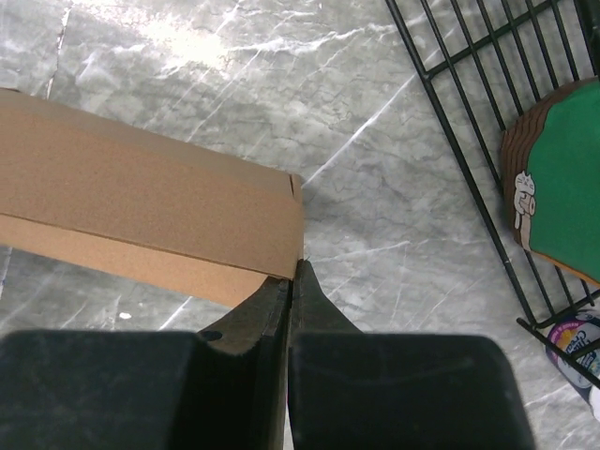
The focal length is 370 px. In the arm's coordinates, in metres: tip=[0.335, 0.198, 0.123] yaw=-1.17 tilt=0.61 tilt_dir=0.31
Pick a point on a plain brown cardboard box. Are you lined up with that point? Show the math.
Plain brown cardboard box: at (107, 196)
Where the gripper would land if lowered straight down: (290, 208)
Error right in the image ≈ -0.067 m
Error up in the image ≈ 0.032 m
Image right, in the arm's axes = (cos(yaw), sin(yaw)) = (cos(-1.17), sin(-1.17)) = (0.390, -0.921)
Image up, in the arm's axes = (-sin(yaw), cos(yaw)) = (0.921, 0.390)
Move = error right × image right + error up × image up = -0.067 × (0.390, -0.921) + 0.032 × (0.921, 0.390) = (0.003, 0.074) m
New position = tip + move = (0.335, 0.198) + (0.003, 0.074) = (0.338, 0.272) m
Distance to move = √(0.003² + 0.074²) = 0.074 m
Lined up (within 0.02 m)? 0.074 ≥ 0.02, so no
